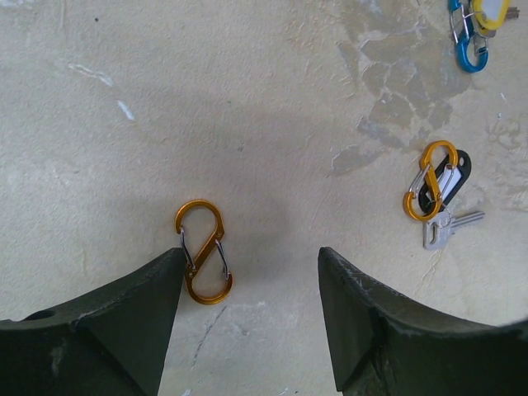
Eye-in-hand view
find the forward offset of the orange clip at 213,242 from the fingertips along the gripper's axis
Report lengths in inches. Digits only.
0.4
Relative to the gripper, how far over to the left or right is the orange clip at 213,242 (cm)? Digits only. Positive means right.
-1.9
